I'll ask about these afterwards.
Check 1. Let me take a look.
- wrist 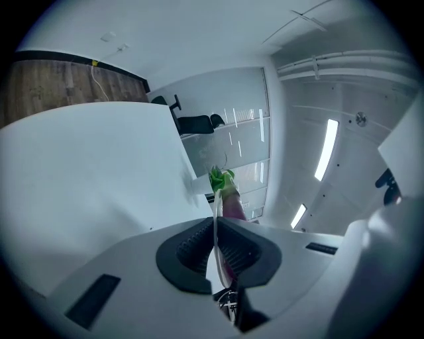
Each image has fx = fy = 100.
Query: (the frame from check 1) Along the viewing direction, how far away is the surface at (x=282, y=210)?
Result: 3.55 m
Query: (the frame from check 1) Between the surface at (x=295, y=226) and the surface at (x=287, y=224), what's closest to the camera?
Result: The surface at (x=295, y=226)
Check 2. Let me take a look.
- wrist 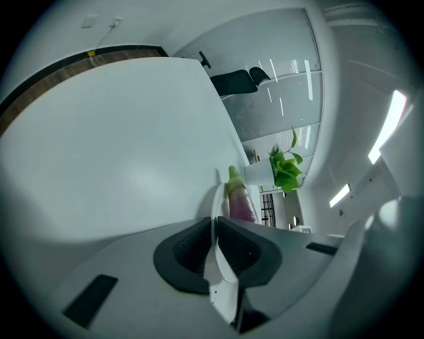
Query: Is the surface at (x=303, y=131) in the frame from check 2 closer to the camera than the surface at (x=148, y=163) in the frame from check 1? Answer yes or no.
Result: No
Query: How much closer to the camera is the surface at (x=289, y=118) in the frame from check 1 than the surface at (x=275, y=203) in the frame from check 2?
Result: 2.09 m
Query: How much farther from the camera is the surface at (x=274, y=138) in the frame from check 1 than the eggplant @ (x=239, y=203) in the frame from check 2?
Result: 2.08 m
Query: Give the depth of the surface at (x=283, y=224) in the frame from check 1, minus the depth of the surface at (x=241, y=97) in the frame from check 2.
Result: 1.91 m
